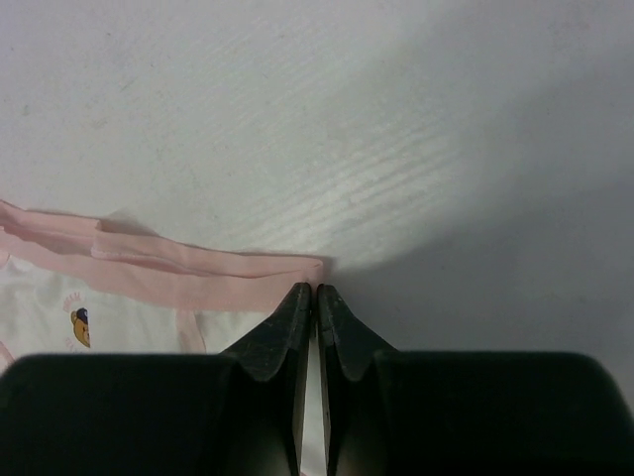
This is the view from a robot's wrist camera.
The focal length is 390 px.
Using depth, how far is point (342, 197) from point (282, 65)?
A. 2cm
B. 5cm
B
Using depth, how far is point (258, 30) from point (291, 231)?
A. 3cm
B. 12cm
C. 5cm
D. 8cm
D
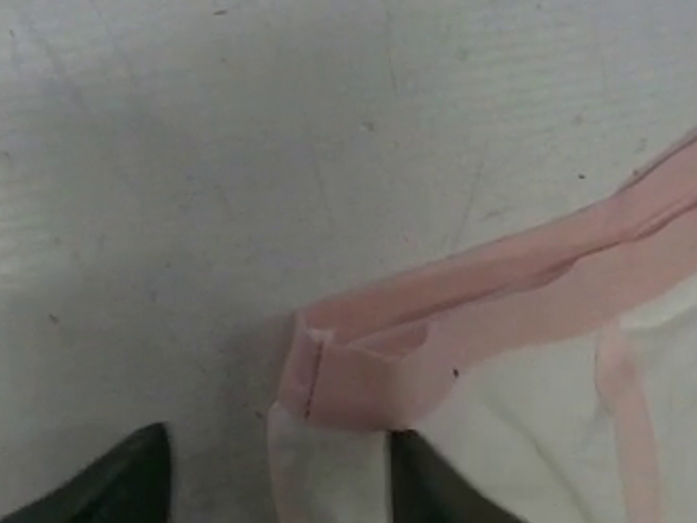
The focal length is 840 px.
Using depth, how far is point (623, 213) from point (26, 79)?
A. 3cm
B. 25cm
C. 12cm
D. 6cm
C
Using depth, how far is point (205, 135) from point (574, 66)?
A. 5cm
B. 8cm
B
